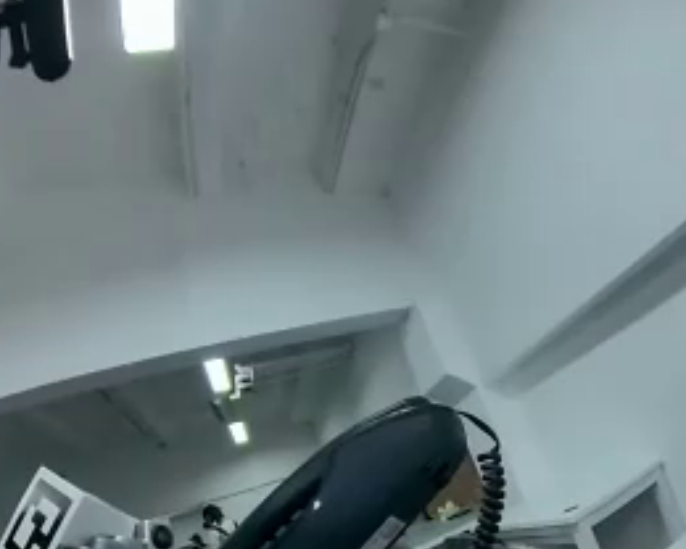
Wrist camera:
If you measured straight from the handset located at (352,481) to the spot at pixel (339,399) with a ruler, what would you get? Reply in plain English. Taking depth into account, the handset located at (352,481) and the spot at pixel (339,399) are 5.21 m apart.
What's the distance to the handset located at (352,481) from the camera position? Reply in plain English. The depth of the handset located at (352,481) is 0.17 m.
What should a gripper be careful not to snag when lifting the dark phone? its coiled cord
Is the spot at pixel (323,386) nearer to the point the photo was taken from than the spot at pixel (558,172)? (yes/no) No.
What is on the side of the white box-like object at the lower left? A black-and-white blocky pattern is on the side of the white box-like object.
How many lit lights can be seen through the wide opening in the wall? two
Hey, which is nearer the camera, the spot at pixel (109,201) or the spot at pixel (489,91)? Reply in plain English. Between the spot at pixel (109,201) and the spot at pixel (489,91), the one more in the foreground is the spot at pixel (489,91).
